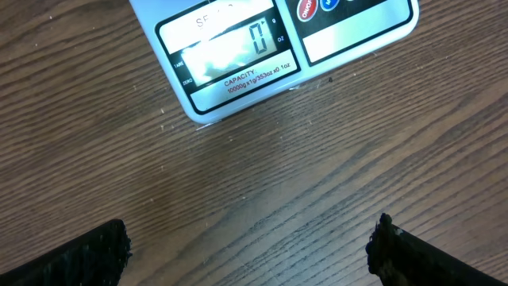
Query: From the wrist camera's point of view, how high or low is the white digital scale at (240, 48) relative to the gripper's aim (cm)? Reply in plain English.
Result: 5.6 cm up.
Query: If we only count the gripper's forward direction, how far is the white digital scale from the fingertips (cm)? Reply in plain English.
Result: Approximately 8.6 cm.
